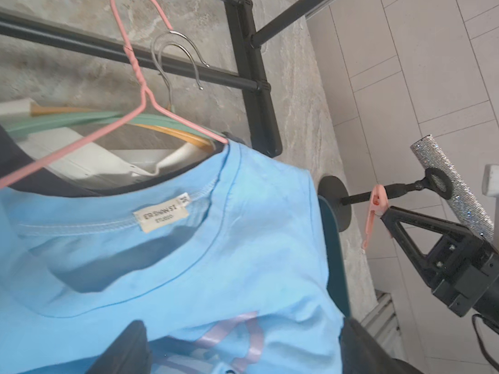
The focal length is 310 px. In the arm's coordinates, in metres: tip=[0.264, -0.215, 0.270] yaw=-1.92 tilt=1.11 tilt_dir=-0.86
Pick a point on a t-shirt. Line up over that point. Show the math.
T-shirt: at (4, 284)
Spot straight below the gripper: (100, 317)
Offset right in the image ≈ -0.048 m
Offset up in the image ≈ 0.014 m
Image right, in the arm's axes = (cos(yaw), sin(yaw)) = (cos(-1.92), sin(-1.92)) = (-0.342, -0.940)
Image up, in the arm's axes = (-sin(yaw), cos(yaw)) = (0.940, -0.342)
Move = offset right · image right + offset up · image up = -0.048 · (-0.342, -0.940) + 0.014 · (0.940, -0.342) = (0.030, 0.040) m
New position = tip + move = (0.264, -0.215) + (0.030, 0.040) = (0.294, -0.175) m
Length of the move = √(0.030² + 0.040²) = 0.050 m
Lined up already (within 0.02 m)? 0.050 ≥ 0.02, so no
